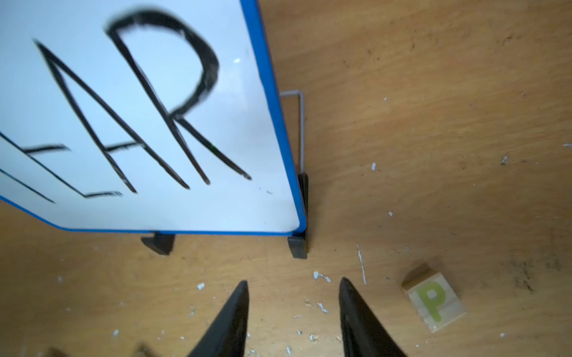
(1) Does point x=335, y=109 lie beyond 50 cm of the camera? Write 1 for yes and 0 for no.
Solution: 0
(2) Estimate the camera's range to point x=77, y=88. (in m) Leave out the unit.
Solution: 0.107
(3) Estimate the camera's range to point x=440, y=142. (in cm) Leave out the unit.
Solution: 19.5
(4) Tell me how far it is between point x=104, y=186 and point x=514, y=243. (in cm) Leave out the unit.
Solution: 33.4
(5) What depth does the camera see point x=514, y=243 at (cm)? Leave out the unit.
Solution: 16.2
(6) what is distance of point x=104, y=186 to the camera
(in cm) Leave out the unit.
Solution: 16.1
